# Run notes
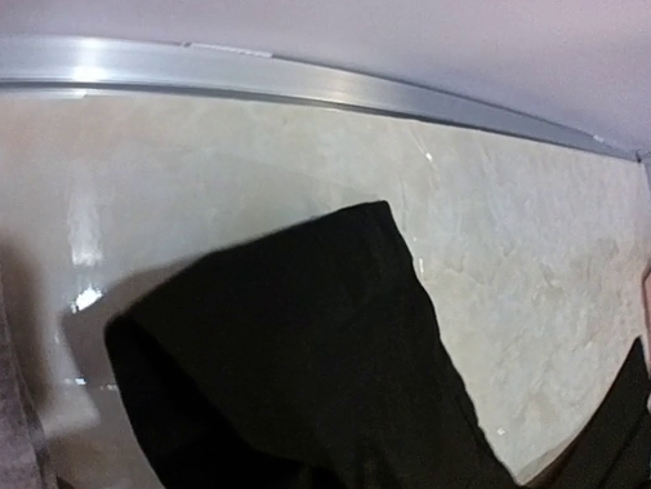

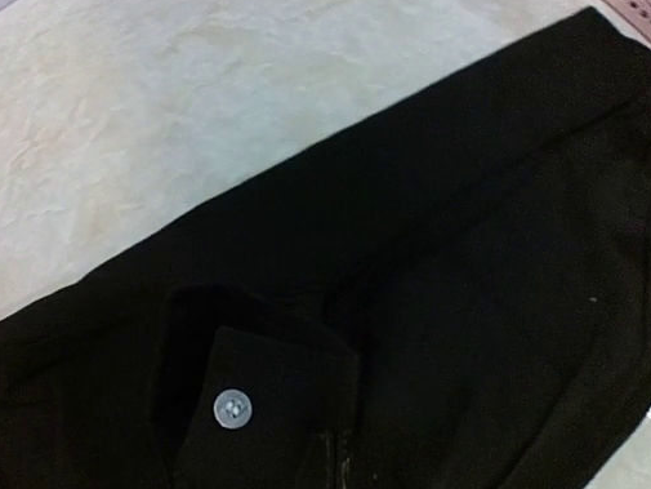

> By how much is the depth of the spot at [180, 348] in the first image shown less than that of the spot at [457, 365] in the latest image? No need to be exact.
3 inches.
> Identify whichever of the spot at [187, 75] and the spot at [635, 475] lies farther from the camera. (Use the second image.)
The spot at [187, 75].
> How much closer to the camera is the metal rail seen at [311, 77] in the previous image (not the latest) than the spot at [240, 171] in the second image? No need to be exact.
3 inches.
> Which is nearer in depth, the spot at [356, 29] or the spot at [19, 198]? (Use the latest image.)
The spot at [19, 198].
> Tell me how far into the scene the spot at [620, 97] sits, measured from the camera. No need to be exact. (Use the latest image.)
12 inches.
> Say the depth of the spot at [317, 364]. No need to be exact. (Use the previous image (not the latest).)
7 inches.
